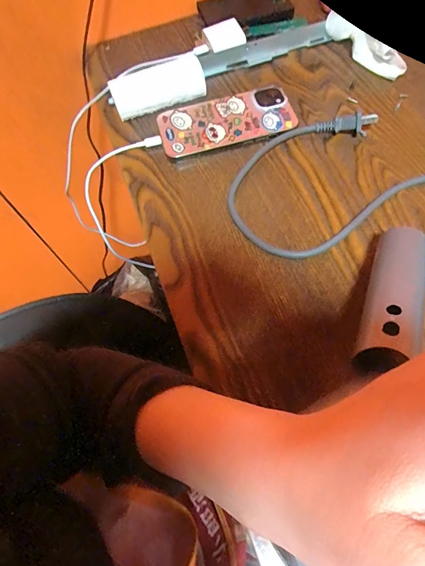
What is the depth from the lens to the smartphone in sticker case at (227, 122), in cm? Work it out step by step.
Edge pixels: (160, 138), (291, 106)
Actual span parallel to the image plane ≈ 14.4 cm
Apparent span = √((291 - 160)² + (138 - 106)²) = 135 px
Focal length ≈ 360 px
Distance from the camera = focal length · actual span / apparent span = 360 · 14.4 / 135 = 38.4 cm
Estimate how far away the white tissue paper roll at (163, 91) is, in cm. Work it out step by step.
Edge pixels: (114, 103), (203, 72)
Actual span parallel to the image plane ≈ 10.3 cm
Apparent span = √((203 - 114)² + (103 - 72)²) = 94 px
Distance from the camera = focal length · actual span / apparent span = 360 · 10.3 / 94 = 39.4 cm
